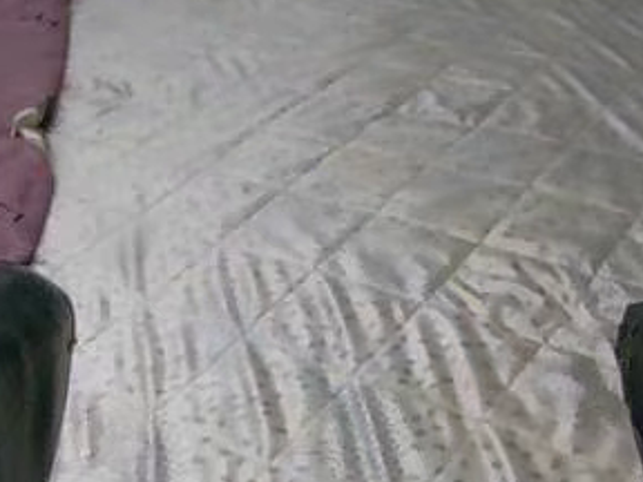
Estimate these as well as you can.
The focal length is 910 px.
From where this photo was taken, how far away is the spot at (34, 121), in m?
0.933 meters
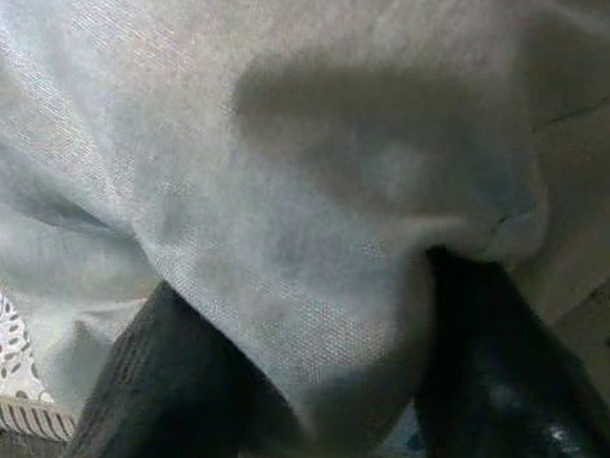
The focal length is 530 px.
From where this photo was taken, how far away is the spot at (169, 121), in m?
0.058 meters
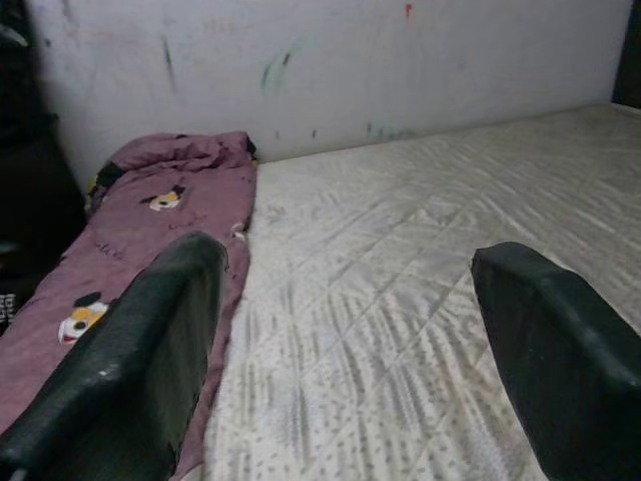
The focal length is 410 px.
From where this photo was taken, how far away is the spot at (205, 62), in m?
1.207 meters
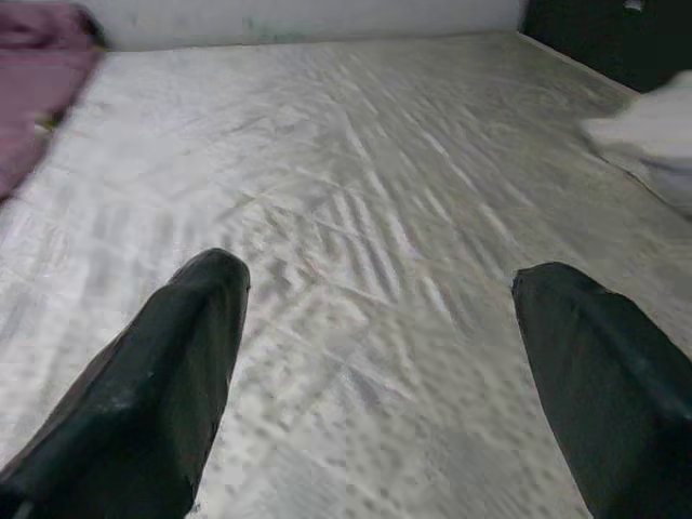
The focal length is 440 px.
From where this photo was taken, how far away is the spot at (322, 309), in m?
0.512 meters
